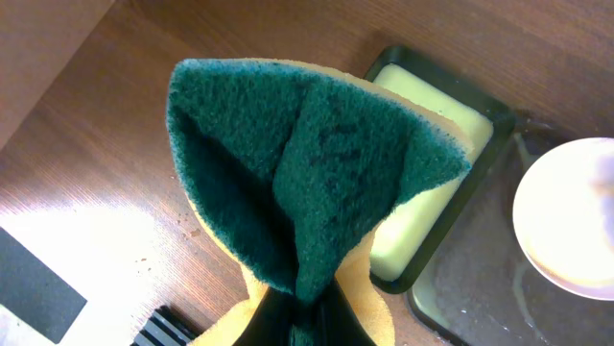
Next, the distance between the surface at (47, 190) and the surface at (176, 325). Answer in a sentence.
I get 27.9 cm.
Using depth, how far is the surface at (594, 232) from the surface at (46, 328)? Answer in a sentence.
My estimate is 73.5 cm.
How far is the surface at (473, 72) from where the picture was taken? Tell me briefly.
43.1 cm.
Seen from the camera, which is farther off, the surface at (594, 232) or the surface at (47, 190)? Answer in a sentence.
The surface at (47, 190) is further away.
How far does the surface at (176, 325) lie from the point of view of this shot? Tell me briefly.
Roughly 40.0 cm.
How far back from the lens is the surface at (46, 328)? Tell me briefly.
Roughly 42.8 cm from the viewpoint.
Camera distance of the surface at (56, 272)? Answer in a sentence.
That's 43.8 cm.
